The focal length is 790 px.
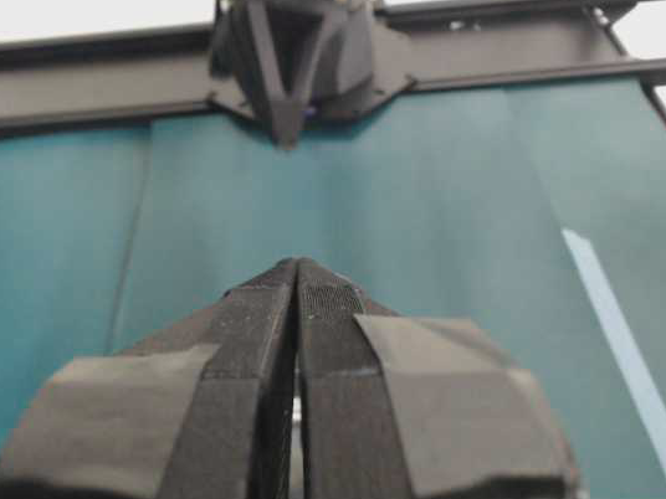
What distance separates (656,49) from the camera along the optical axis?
0.736m

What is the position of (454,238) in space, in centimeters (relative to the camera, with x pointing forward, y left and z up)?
(53.9, -8.2, 0.7)

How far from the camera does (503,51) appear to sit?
74.2 centimetres

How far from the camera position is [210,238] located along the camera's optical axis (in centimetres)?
55.6

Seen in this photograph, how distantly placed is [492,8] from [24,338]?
553 mm

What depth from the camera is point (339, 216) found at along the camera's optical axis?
0.566 metres

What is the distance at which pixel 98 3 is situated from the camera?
1.852 meters

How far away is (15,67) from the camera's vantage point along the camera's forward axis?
2.567ft

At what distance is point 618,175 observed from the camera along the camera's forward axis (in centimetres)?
58.4

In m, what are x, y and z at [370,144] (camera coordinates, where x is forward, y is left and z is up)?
(0.635, -0.030, 0.084)

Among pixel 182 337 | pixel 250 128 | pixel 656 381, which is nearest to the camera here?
pixel 182 337

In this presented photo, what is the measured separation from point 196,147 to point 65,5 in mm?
1396

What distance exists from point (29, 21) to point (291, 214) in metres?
1.555

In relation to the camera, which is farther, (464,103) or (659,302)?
(464,103)

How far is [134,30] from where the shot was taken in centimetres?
79.7

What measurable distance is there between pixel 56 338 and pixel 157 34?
1.320 feet

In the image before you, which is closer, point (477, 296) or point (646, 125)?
point (477, 296)

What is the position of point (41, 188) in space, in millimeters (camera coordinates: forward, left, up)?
(622, 231, 49)

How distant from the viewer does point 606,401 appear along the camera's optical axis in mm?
427

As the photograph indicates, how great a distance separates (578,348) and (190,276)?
0.249 meters

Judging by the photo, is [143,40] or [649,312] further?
[143,40]

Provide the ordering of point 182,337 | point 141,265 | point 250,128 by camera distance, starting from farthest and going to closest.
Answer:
point 250,128, point 141,265, point 182,337

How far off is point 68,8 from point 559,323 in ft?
5.545
